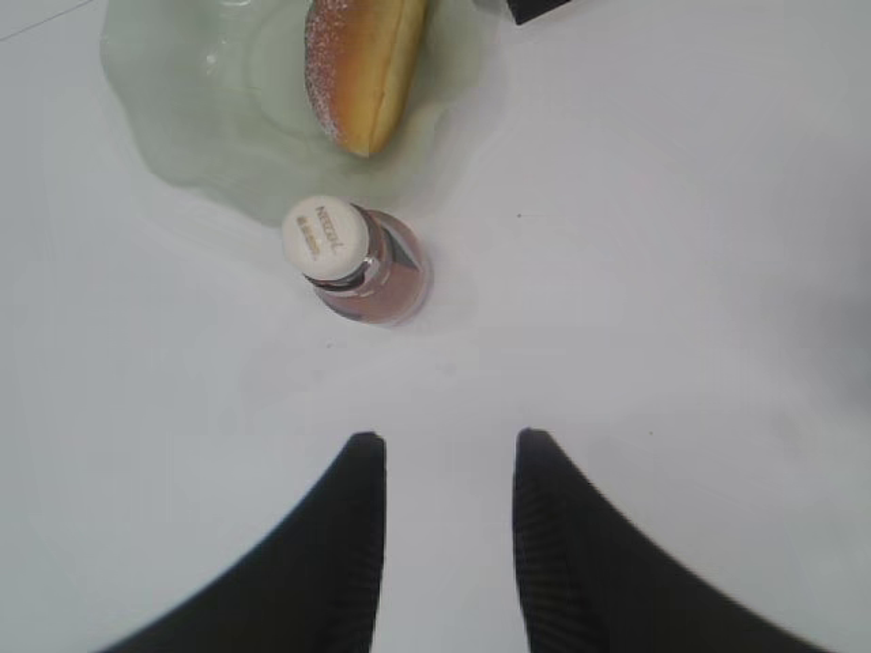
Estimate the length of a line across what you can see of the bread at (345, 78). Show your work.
Physical size ~ 5.8 cm
Opposite edges: (306, 78), (411, 78)
Size in the image = 411 - 306 = 105 px
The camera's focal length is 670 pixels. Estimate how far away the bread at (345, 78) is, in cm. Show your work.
Distance = focal length * physical size / size in the image = 670 * 5.8 / 105 = 37.0 cm
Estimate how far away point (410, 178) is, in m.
0.375
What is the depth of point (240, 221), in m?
0.425
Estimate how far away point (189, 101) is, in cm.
40.7
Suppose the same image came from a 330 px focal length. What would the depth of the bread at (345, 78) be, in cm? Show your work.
Distance = focal length * physical size / size in the image = 330 * 5.8 / 105 = 18.2 cm
